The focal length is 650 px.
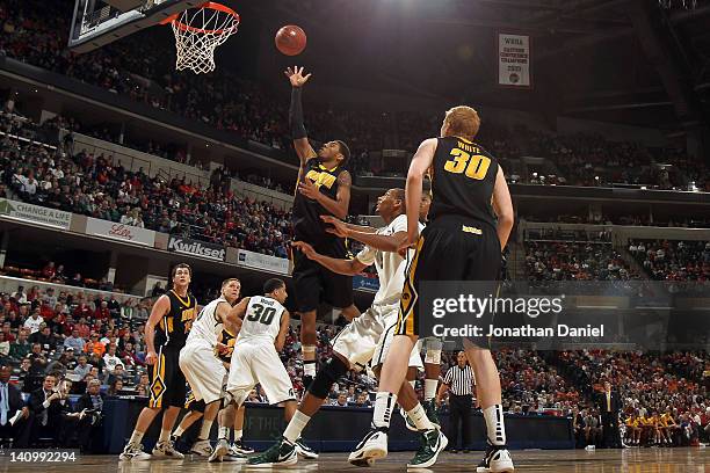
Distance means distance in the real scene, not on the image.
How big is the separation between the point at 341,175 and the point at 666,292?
23163 mm

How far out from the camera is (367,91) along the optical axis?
112ft

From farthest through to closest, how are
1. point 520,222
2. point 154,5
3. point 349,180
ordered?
1. point 520,222
2. point 154,5
3. point 349,180

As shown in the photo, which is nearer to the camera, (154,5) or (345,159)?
(345,159)

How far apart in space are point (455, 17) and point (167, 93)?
1305 centimetres

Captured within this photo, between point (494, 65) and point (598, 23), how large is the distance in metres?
4.90

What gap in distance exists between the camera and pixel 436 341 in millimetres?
5137

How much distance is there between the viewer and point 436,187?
3656mm

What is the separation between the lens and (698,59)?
30.3m

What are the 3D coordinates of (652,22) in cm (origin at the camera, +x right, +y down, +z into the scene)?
(1232, -886, 2694)

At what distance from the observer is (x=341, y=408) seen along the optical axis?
10133 mm

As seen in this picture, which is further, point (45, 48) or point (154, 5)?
point (45, 48)

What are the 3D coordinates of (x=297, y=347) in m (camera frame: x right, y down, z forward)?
(-1.72, 3.32, 19.50)

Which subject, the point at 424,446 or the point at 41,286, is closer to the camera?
the point at 424,446

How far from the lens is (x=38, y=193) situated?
1816 centimetres

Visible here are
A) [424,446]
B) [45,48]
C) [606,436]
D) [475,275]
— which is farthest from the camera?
[45,48]

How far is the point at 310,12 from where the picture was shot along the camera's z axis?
2873 cm

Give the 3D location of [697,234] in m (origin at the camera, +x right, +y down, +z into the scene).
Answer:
(16.45, -0.08, 31.22)

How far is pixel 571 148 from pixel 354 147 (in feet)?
37.5

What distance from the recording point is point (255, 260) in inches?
913

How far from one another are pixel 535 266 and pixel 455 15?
1169cm

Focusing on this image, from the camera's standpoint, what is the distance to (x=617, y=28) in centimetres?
2931

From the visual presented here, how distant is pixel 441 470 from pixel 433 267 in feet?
4.94
